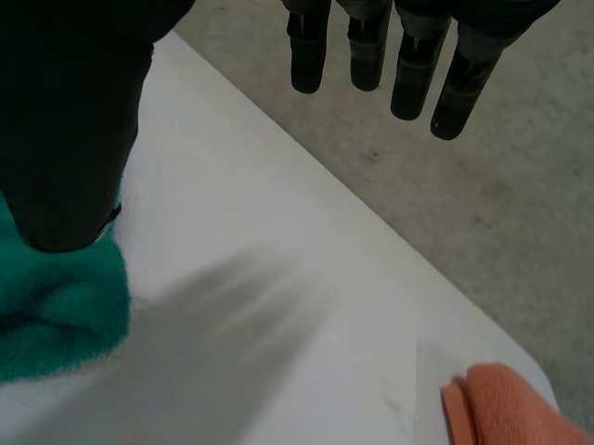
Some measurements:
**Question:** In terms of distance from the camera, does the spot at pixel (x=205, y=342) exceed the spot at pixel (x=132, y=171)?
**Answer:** No

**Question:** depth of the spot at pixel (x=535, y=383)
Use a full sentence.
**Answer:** The spot at pixel (x=535, y=383) has a depth from the camera of 51.2 cm.

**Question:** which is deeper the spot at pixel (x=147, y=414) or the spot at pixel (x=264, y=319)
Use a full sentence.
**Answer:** Measured from the camera, the farther of the spot at pixel (x=147, y=414) and the spot at pixel (x=264, y=319) is the spot at pixel (x=264, y=319).

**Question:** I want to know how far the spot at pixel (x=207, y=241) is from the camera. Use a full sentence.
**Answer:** The camera sees the spot at pixel (x=207, y=241) at a depth of 30.0 cm.

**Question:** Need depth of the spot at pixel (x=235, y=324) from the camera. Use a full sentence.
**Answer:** In this image, the depth of the spot at pixel (x=235, y=324) is roughly 25.0 cm.

